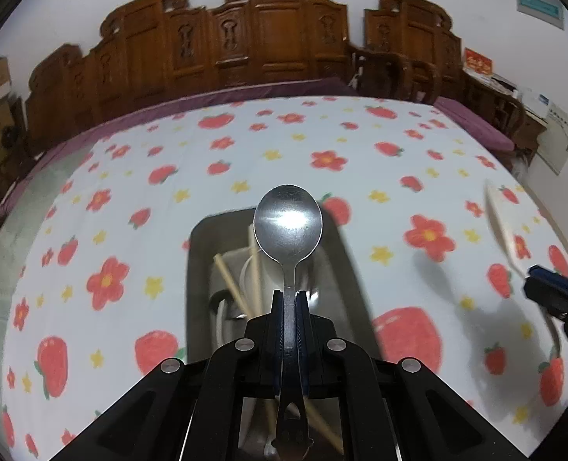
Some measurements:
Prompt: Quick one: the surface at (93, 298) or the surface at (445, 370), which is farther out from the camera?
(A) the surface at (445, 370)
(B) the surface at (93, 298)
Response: (B)

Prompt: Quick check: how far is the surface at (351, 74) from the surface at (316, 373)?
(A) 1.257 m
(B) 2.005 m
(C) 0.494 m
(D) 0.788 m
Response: (A)

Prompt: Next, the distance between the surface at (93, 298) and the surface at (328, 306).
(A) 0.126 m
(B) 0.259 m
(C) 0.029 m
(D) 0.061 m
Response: (B)

